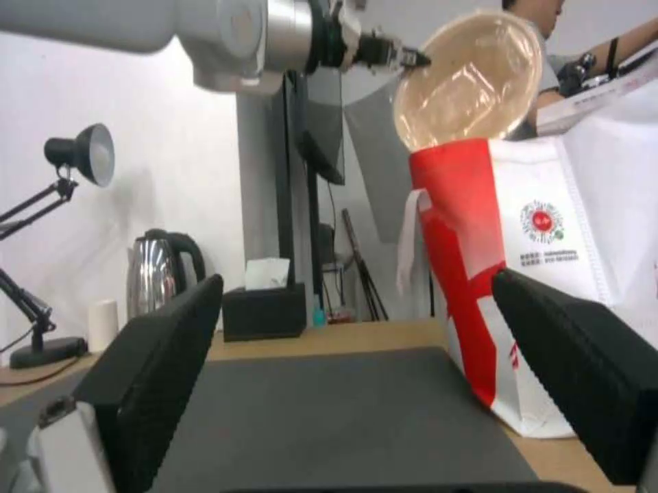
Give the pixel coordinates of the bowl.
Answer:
(472,79)

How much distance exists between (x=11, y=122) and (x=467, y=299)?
141.1 centimetres

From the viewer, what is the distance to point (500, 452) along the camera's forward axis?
349 millimetres

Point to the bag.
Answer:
(548,274)

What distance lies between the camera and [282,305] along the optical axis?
2.780ft

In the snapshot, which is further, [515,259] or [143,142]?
[143,142]

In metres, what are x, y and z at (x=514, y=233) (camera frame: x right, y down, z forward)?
(0.206, -0.017, 0.378)

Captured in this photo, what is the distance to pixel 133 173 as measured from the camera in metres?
1.01

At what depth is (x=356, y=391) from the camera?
52.2cm

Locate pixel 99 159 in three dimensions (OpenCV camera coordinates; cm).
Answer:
(-58.0, -17.5, 82.4)

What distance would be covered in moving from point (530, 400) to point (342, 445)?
0.21m

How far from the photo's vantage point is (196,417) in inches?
18.96

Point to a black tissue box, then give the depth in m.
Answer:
[264,308], 0.850 m

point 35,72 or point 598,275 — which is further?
point 35,72

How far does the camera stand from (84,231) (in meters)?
1.04

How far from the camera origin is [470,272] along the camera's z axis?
1.328 feet

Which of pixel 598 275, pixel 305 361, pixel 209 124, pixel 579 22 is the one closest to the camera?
pixel 598 275

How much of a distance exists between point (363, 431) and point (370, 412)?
4.5 centimetres

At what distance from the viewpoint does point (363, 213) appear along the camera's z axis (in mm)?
3251

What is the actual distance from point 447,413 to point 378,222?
1698mm
